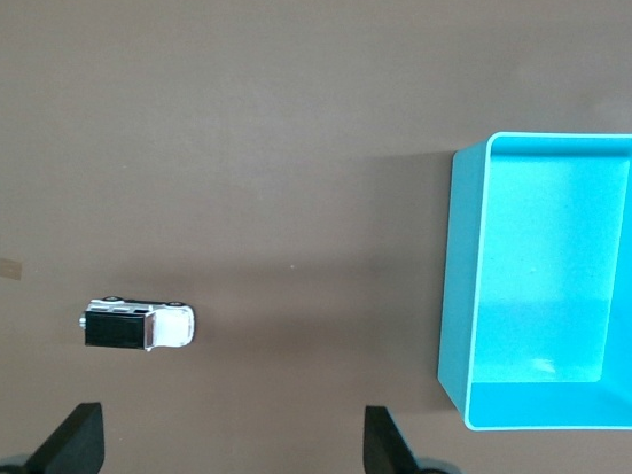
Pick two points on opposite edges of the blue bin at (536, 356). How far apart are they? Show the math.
True size ≈ 32.2 cm
Edges: (535, 133), (535, 428)
Size in the image = 428 − 133 = 295 px
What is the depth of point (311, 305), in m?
0.56
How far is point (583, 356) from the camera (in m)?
0.58
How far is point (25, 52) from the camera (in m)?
0.51
